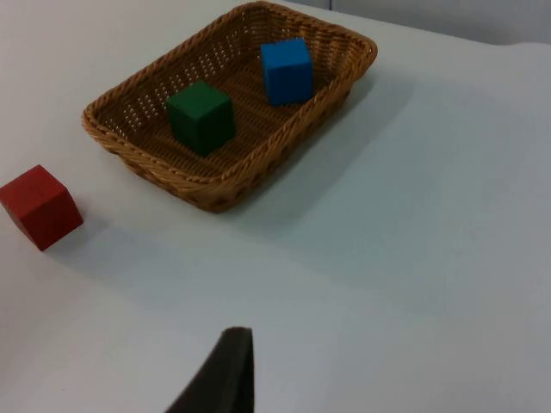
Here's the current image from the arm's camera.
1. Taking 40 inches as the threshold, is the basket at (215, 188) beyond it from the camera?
no
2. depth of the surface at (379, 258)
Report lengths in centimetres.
47.2 centimetres
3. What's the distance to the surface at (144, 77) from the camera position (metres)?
0.564 metres
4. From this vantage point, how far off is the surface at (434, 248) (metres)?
0.477 metres
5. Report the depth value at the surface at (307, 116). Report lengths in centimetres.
50.9 centimetres
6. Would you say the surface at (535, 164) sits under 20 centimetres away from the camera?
no
